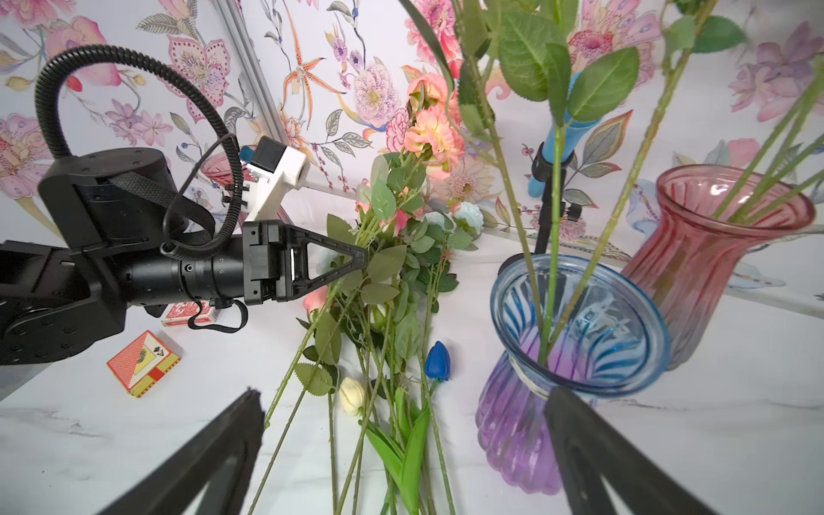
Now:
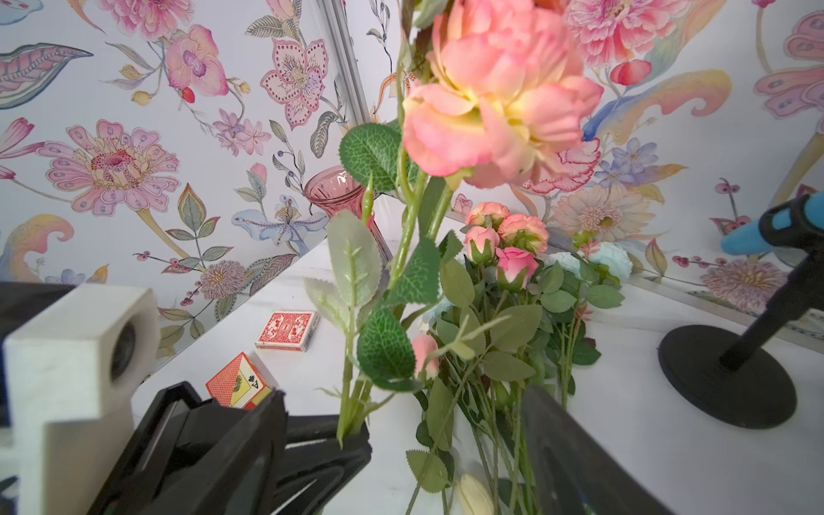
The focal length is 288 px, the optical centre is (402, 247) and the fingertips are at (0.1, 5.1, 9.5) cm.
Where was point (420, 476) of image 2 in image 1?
[307, 383]
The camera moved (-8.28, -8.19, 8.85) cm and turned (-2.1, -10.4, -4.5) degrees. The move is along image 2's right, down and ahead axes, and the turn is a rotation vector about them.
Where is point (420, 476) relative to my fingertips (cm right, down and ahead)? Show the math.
Same point in image 1: (307, 383)
Lens distortion: small
Without the rotation = (307, 383) rotated by (2.1, 10.4, 4.5) degrees = (354, 359)
Parallax in y = 359 − 476 = -117 px
Pixels from centre = 359 − 247 = 112 px
Depth = (focal length × move down − pixels from centre × move ahead) ÷ parallax = (288 × (-8.19) − 112 × 8.85) ÷ (-117) = (-2358.72 − 991.2) ÷ (-117) = -3349.92 ÷ (-117) = 28.6 cm
Right of the camera ≈ 1.8 cm
Down from the camera ≈ 21.3 cm
Offset = (right, down, depth) − fingertips = (1.8, 21.3, 28.6) − (0.1, 5.1, 9.5) = (1.7, 16.2, 19.1) cm
If I closed now, would that point be between the fingertips? no
